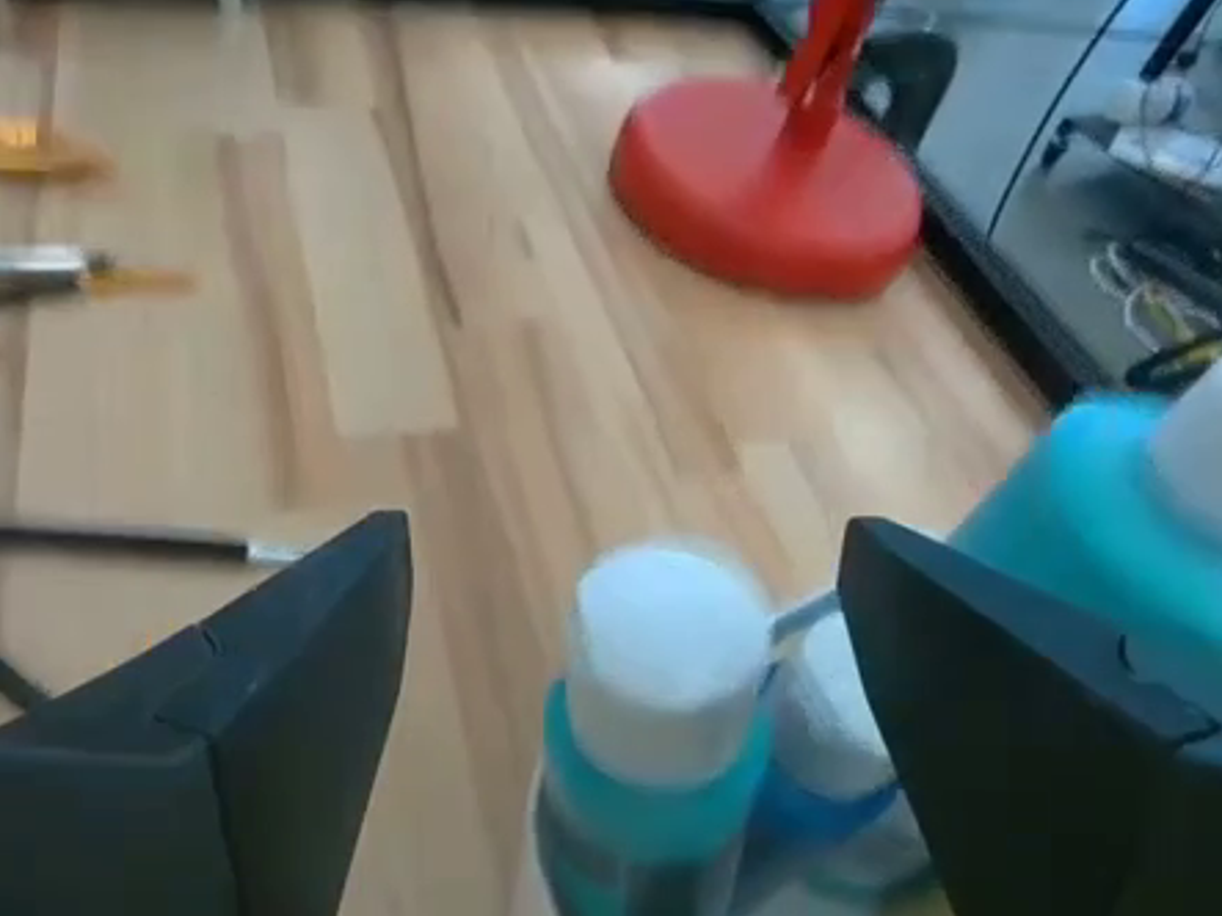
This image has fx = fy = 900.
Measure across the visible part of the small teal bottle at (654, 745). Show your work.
Physical size ~ 3.4 cm
Edge pixels: (545, 735), (768, 757)
Apparent size = sqrt((768 - 545)**2 + (757 - 735)**2) = 224 px
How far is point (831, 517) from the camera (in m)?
0.313
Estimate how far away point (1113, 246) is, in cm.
226.0
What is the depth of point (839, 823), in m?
0.162
